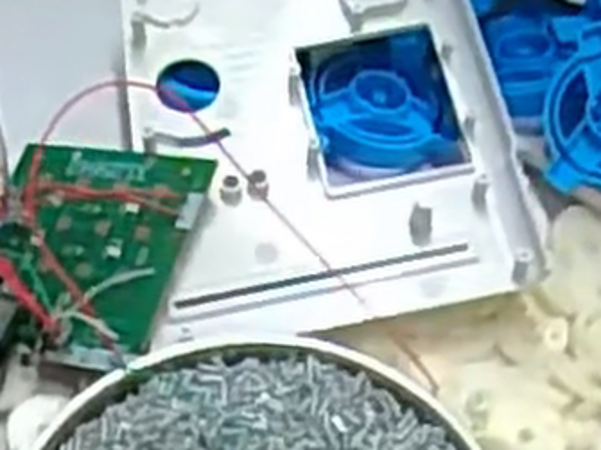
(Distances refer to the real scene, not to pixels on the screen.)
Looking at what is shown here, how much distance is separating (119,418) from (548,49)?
7.96 inches

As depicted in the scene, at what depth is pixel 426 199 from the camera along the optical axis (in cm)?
42.5

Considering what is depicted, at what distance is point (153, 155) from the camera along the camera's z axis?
1.415ft

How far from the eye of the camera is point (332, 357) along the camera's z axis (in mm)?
396

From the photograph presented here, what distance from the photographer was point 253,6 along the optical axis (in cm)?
46.4

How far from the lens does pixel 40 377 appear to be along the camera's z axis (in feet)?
1.329

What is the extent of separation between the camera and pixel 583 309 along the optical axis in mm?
428

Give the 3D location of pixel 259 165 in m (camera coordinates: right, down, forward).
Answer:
(-0.013, -0.019, 0.431)

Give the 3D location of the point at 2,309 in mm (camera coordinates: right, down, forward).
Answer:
(-85, 24, 390)

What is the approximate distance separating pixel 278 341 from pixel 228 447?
3.7cm

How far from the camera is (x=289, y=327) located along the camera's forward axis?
0.402 metres

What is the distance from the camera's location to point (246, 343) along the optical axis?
1.310 ft

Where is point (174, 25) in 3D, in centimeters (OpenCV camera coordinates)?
(-4.2, -6.7, 46.2)

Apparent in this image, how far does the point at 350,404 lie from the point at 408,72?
138 mm

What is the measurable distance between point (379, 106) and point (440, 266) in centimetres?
7.7

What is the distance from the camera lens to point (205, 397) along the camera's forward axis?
0.386 metres
